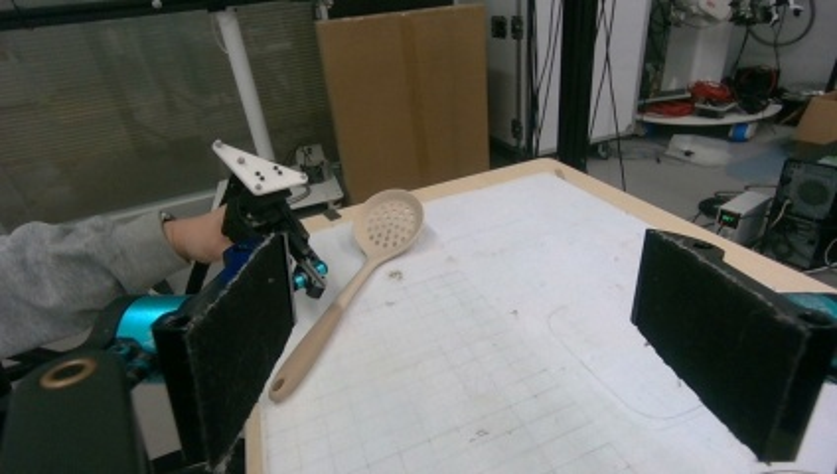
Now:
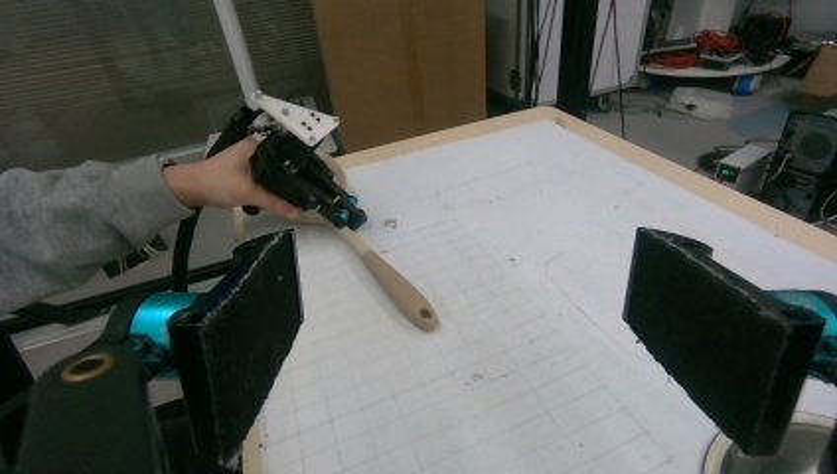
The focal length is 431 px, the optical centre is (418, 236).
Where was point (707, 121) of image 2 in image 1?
[706, 167]
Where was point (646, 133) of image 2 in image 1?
[646, 179]
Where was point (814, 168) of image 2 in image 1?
[813, 214]
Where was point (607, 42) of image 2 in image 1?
[603, 93]
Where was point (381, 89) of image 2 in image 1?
[387, 138]
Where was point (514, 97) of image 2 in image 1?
[515, 145]
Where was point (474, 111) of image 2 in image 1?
[477, 161]
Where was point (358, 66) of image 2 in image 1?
[364, 116]
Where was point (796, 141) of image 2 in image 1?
[794, 187]
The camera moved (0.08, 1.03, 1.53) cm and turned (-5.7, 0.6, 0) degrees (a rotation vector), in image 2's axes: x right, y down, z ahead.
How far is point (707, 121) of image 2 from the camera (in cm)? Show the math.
In image 1: (706, 167)
Lens distortion: small
Without the rotation = (706, 167) rotated by (5.7, -0.6, 0) degrees = (706, 123)
Disparity in y = 123 - 121 = 2 px, too small to triangulate
Depth ≈ 240.7 cm
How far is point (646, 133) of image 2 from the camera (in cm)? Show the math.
In image 1: (646, 179)
Lens distortion: small
Without the rotation = (646, 179) rotated by (5.7, -0.6, 0) degrees = (644, 135)
Disparity in x = 644 - 646 = -2 px, too small to triangulate
Depth ≈ 237.5 cm
